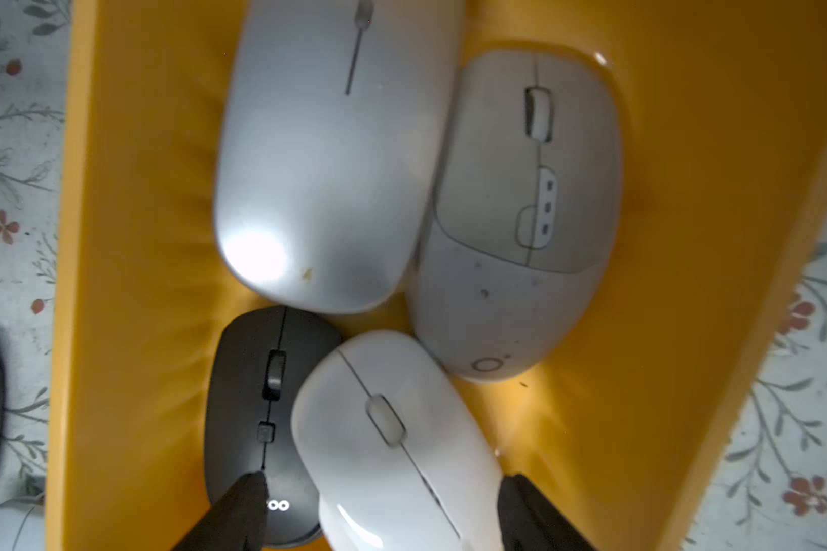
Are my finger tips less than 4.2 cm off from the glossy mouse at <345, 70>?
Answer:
no
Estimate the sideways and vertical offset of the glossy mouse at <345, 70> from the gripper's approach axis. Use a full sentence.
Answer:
In the gripper's frame, pointing the fingers straight at the glossy mouse at <345, 70> calls for a shift of 1.1 cm left and 9.7 cm up.
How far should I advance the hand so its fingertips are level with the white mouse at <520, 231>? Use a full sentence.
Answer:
The remaining forward travel before the fingers are even with the white mouse at <520, 231> is 3.8 cm.
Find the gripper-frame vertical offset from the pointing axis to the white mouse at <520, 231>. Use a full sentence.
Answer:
Relative to where the jaws point in the wrist view, the white mouse at <520, 231> is 5.9 cm up.
